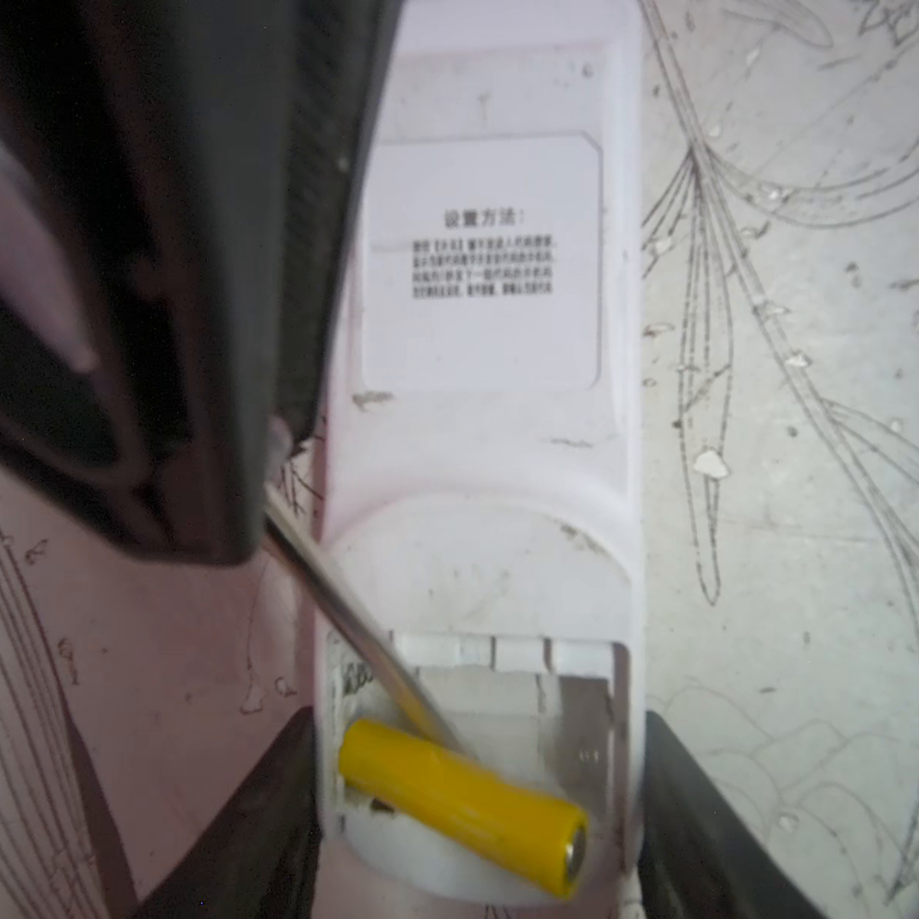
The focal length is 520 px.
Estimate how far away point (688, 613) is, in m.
0.10
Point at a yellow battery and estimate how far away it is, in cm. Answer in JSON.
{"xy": [522, 828], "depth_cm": 7.3}
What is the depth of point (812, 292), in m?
0.10
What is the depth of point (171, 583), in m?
0.11
